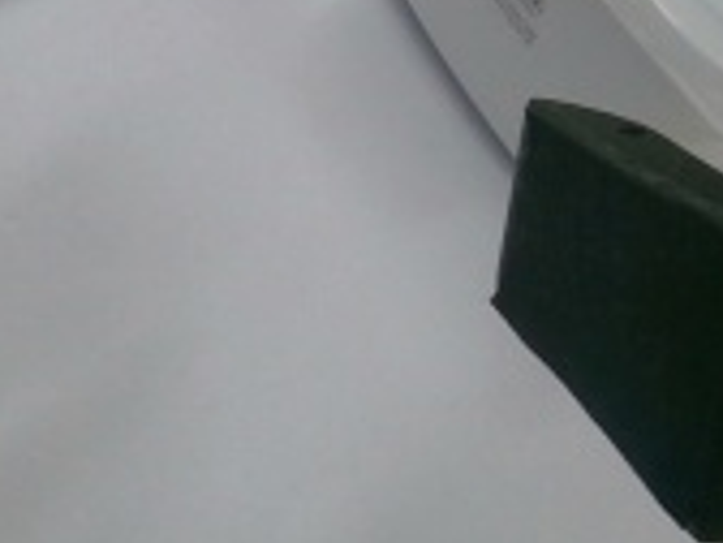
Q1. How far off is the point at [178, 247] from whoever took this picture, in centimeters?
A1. Roughly 20.1 cm

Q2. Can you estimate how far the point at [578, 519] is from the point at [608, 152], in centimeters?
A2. Roughly 13.6 cm

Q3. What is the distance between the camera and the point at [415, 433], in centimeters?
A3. Roughly 20.9 cm

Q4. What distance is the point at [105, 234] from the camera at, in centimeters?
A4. Roughly 19.4 cm

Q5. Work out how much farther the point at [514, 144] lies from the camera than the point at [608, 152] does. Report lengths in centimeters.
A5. Roughly 14.7 cm

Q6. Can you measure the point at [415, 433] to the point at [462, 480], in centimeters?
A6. Roughly 1.3 cm

